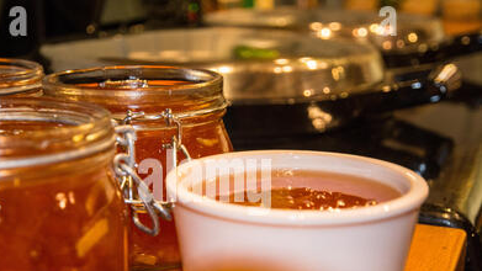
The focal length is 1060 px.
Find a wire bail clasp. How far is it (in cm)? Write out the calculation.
Location: (133, 179)
Edges: (143, 232), (144, 113)
Size in the image = √((144 - 143)² + (232 - 113)²) = 119 px
True size ≈ 5.3 cm
Depth = focal length × true size / size in the image = 1060 × 5.3 / 119 = 47.2 cm
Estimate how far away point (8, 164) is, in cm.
40.8
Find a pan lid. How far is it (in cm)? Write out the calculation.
Location: (249, 59)
Edges: (47, 47), (382, 72)
Size in the image = √((382 - 47)² + (72 - 47)²) = 336 px
True size ≈ 27.2 cm
Depth = focal length × true size / size in the image = 1060 × 27.2 / 336 = 85.8 cm
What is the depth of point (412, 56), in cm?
111.9
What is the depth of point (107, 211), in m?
0.441
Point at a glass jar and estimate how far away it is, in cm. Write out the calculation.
Location: (159, 134)
Edges: (142, 65), (176, 265)
Size in the image = √((176 - 142)² + (265 - 65)²) = 203 px
True size ≈ 9.7 cm
Depth = focal length × true size / size in the image = 1060 × 9.7 / 203 = 50.7 cm
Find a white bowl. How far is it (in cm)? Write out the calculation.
Location: (295, 256)
Edges: (184, 261), (408, 249)
Size in the image = √((408 - 184)² + (261 - 249)²) = 224 px
True size ≈ 9.2 cm
Depth = focal length × true size / size in the image = 1060 × 9.2 / 224 = 43.5 cm
